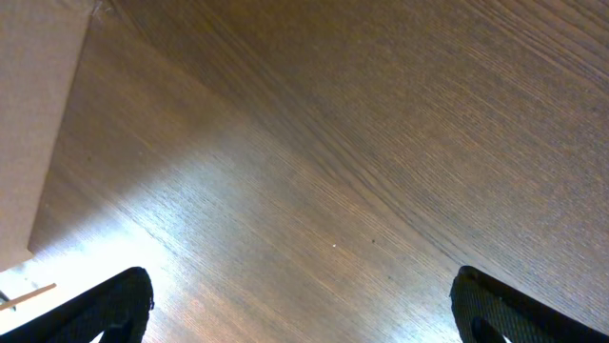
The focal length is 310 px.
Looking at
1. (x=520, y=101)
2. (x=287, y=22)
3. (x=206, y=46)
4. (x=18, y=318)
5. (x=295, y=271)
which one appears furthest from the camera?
(x=18, y=318)

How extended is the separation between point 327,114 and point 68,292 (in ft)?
1.61

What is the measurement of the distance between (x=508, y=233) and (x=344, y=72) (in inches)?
7.56

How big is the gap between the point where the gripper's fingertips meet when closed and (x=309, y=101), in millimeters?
204

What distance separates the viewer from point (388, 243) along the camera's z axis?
0.29 metres

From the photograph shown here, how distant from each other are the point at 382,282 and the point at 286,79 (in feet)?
0.70

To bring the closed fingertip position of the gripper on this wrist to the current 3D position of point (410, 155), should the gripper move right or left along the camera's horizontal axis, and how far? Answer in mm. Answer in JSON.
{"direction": "right", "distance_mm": 90}

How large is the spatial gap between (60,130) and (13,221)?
156 millimetres

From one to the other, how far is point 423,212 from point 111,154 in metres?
0.35

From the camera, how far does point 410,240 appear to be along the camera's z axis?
0.28m

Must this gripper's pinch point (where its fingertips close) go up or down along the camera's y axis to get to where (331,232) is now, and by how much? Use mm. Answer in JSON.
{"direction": "down", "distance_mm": 25}

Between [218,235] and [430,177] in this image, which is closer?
[430,177]

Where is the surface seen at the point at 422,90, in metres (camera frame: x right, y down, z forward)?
(0.093, -0.066, 0.246)

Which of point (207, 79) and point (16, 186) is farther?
point (16, 186)

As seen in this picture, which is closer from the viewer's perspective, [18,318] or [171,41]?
[171,41]

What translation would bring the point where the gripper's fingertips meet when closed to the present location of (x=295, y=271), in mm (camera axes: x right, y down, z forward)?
(-10, 71, 233)

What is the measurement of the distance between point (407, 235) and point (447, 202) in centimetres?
4.7

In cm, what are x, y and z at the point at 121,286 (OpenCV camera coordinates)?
(-4.8, 3.0, 8.0)

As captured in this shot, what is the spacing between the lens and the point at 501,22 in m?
0.22

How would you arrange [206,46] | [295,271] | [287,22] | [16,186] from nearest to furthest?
[287,22], [206,46], [295,271], [16,186]

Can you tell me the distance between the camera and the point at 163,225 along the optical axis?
36.7 centimetres

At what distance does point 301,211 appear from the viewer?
30.7 centimetres

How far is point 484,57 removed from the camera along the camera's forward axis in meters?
0.23

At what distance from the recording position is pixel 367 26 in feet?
0.81

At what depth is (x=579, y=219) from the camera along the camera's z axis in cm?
23.8

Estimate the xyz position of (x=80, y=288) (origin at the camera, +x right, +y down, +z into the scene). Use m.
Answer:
(-0.337, 0.172, 0.456)

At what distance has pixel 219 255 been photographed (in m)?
0.35
